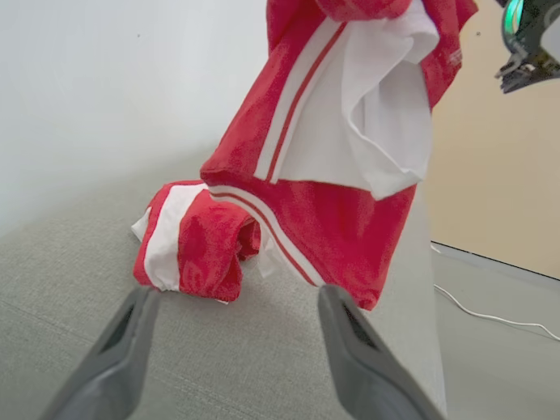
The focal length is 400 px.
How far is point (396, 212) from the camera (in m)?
0.278
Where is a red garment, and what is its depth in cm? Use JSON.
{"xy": [200, 235], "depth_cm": 37.3}
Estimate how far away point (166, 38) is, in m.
0.834
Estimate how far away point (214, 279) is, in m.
0.371
